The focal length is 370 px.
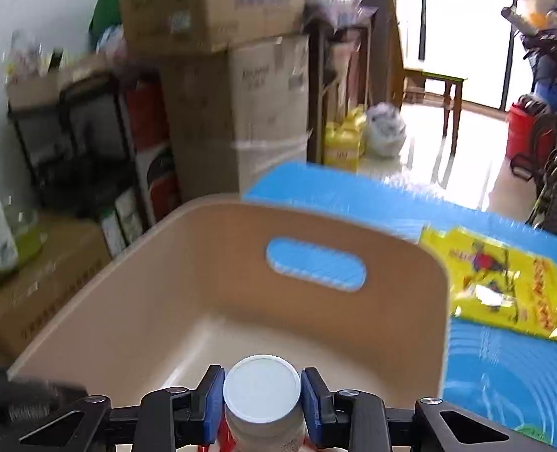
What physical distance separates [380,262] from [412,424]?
0.189m

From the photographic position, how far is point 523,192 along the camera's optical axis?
1.553 m

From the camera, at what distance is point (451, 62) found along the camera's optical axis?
8.684 feet

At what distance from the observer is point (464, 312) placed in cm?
33.7

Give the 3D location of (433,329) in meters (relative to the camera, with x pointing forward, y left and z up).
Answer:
(0.206, -0.095, -0.060)

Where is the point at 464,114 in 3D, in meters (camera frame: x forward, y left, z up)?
(2.565, -1.421, 0.917)

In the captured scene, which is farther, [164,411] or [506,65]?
[506,65]

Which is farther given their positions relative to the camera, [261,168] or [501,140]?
[501,140]

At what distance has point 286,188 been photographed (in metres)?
0.551

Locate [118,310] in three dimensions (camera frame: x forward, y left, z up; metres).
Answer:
(0.233, 0.109, -0.054)

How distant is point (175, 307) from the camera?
292mm

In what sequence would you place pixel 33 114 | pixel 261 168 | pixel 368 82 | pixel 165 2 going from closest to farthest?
pixel 165 2 < pixel 33 114 < pixel 261 168 < pixel 368 82

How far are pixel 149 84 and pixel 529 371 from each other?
1.082 m

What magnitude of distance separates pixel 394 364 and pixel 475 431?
8.50 inches

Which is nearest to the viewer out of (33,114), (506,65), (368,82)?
(33,114)

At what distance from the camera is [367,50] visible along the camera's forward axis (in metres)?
1.730

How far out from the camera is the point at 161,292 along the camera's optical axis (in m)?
0.274

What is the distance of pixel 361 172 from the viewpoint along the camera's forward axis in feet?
5.317

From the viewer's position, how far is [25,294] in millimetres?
717

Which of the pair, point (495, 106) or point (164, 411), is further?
point (495, 106)

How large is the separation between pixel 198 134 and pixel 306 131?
0.414m

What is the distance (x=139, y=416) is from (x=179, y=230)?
213 mm

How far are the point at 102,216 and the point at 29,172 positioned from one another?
0.320 metres
